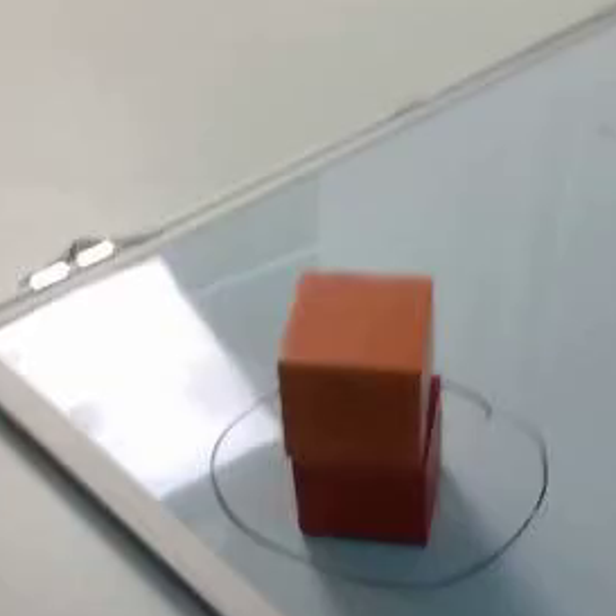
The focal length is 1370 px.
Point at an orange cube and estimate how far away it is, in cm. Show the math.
Position in the image: (357, 366)
Opposite edges: (351, 463), (359, 273)
Apparent span = sqrt((359 - 351)**2 + (463 - 273)**2) = 190 px
True span ~ 6.7 cm
Depth = focal length * true span / apparent span = 1370 * 6.7 / 190 = 48.3 cm
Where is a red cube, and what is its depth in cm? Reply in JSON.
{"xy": [368, 497], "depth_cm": 50.4}
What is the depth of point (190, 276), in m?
0.66
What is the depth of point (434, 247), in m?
0.66
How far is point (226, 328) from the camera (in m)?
0.63
